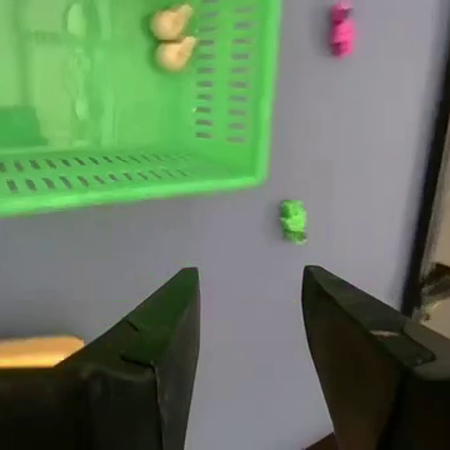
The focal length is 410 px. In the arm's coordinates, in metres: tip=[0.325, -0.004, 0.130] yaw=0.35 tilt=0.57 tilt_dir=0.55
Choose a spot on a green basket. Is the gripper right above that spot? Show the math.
Green basket: at (43, 119)
Where the gripper would land: (95, 205)
Gap right in the image ≈ -0.024 m
Gap up in the image ≈ 0.046 m
Image right, in the arm's axes = (cos(yaw), sin(yaw)) = (cos(0.35), sin(0.35)) = (0.939, 0.343)
Image up, in the arm's axes = (-sin(yaw), cos(yaw)) = (-0.343, 0.939)
Move = gap right * image right + gap up * image up = -0.024 * (0.939, 0.343) + 0.046 * (-0.343, 0.939) = (-0.038, 0.035) m
Target = tip + move = (0.325, -0.004) + (-0.038, 0.035) = (0.287, 0.031) m
Length of the move = sqrt((-0.038)^2 + 0.035^2) = 0.052 m
Lined up (within 0.02 m)? 0.052 >= 0.02, so no
